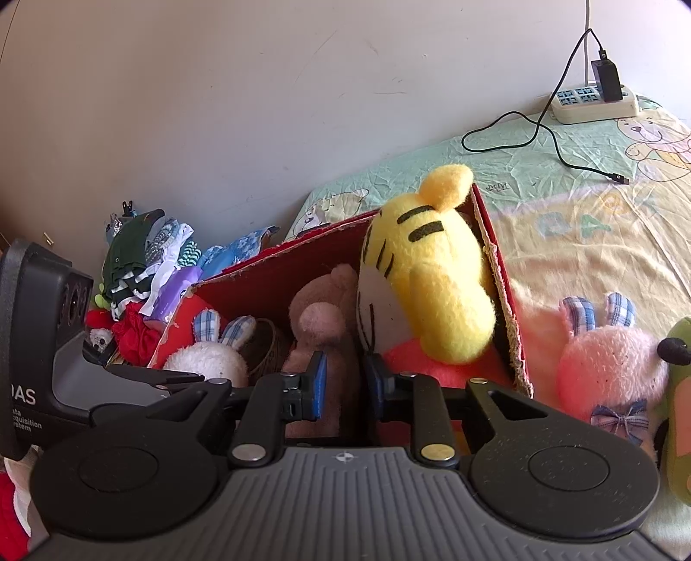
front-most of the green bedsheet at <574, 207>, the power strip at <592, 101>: The green bedsheet.
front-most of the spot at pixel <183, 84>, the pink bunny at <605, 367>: The pink bunny at <605, 367>.
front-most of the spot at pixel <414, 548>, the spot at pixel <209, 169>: The spot at pixel <414, 548>.
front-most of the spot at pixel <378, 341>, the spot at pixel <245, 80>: The spot at pixel <378, 341>.
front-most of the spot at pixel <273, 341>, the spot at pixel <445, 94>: The spot at pixel <273, 341>.
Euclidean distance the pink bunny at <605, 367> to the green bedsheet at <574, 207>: 23.9 centimeters.
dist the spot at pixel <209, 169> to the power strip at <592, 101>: 82.7 centimeters.
